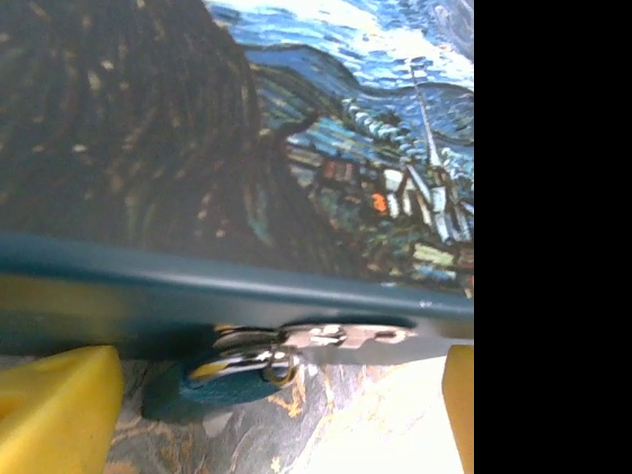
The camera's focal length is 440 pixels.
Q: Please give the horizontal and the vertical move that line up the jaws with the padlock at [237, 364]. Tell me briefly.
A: About 0.008 m to the left and 0.010 m up.
